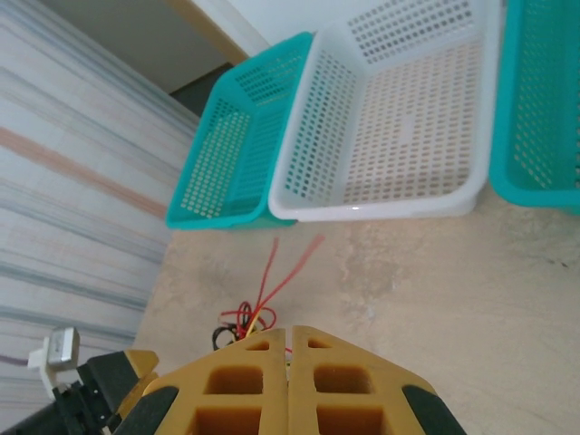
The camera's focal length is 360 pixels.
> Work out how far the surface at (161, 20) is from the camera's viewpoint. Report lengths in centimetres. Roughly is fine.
About 273 cm.
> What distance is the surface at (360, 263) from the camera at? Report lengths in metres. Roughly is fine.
I'd estimate 0.47 m.
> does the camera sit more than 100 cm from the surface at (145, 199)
nope
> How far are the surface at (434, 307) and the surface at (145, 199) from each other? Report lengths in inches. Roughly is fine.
It's about 28 in.
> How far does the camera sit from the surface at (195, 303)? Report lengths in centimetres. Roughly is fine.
About 67 cm.
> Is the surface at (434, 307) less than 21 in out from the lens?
yep
